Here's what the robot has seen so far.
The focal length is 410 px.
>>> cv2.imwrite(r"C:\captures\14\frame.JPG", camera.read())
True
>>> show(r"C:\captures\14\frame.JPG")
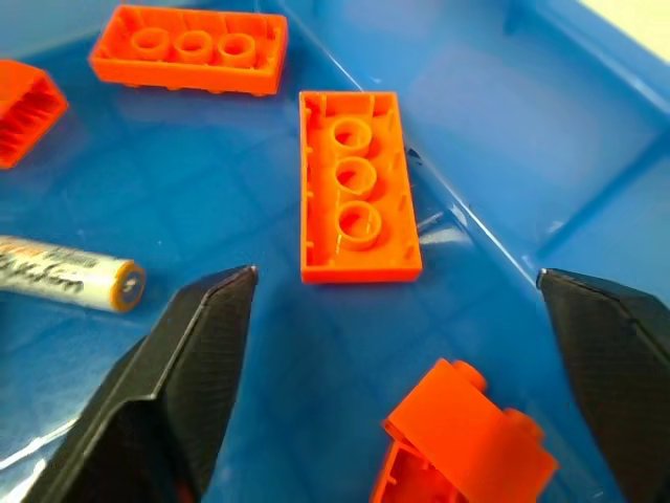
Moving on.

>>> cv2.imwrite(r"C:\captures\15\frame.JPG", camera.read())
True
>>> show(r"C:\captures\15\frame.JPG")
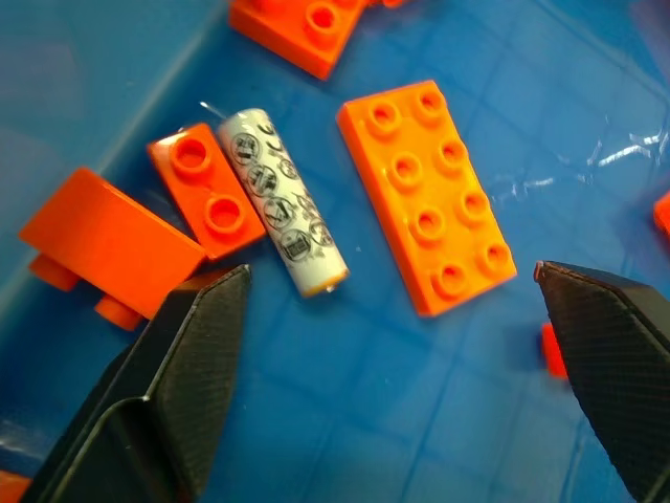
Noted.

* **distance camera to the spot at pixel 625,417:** 7 centimeters
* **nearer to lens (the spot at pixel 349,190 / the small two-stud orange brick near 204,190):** the small two-stud orange brick near 204,190
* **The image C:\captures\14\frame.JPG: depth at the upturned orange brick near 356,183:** 12 centimeters
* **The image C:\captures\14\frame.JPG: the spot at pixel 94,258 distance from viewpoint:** 10 centimeters
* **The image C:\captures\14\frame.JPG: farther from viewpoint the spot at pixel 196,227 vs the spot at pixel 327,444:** the spot at pixel 196,227
